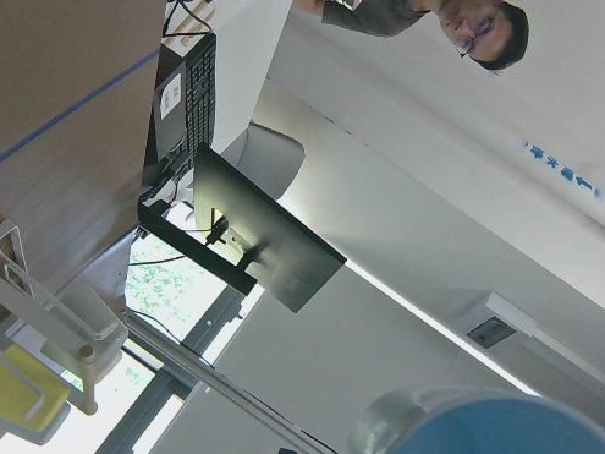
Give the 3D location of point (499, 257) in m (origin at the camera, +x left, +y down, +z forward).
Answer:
(-0.824, 0.128, 2.371)

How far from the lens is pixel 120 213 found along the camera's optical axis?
0.929 m

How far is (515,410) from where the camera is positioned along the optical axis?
0.719 feet

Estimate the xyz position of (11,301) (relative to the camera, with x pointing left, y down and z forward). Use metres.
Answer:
(0.298, 0.076, 0.587)

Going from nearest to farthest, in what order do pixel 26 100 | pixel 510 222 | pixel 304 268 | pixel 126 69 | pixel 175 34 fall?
pixel 26 100 < pixel 126 69 < pixel 175 34 < pixel 304 268 < pixel 510 222

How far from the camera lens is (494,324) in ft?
8.377

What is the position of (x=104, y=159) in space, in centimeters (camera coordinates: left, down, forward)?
(25.9, -8.8, 74.7)

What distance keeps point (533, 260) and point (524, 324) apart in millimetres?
362

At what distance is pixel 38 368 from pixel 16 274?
0.137m

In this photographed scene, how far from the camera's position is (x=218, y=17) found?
1.050m

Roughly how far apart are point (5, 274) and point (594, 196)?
2296mm

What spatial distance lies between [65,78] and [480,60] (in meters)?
1.355

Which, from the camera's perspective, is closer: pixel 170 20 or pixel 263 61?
pixel 170 20

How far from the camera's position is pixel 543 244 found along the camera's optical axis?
2334 millimetres

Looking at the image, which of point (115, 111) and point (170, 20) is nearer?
point (115, 111)

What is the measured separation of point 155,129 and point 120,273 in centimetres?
34.4

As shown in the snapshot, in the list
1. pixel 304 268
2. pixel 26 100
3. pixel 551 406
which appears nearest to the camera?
pixel 551 406

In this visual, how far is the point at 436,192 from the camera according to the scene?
7.569ft

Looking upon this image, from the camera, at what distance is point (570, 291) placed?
2.306m

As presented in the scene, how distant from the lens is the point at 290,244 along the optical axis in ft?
3.308

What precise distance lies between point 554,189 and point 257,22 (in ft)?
5.480

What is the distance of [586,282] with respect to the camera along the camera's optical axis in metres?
2.308

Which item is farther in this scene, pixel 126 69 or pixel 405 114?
pixel 405 114
